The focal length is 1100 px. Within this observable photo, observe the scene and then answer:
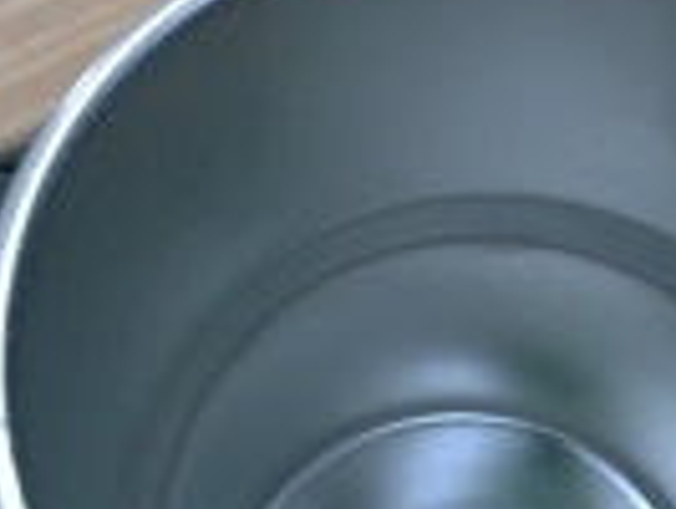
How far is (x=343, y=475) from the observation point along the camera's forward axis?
0.118 metres

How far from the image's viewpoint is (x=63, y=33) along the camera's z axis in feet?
0.702

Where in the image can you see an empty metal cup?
[581,363]

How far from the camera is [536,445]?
118 millimetres

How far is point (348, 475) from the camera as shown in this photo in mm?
118
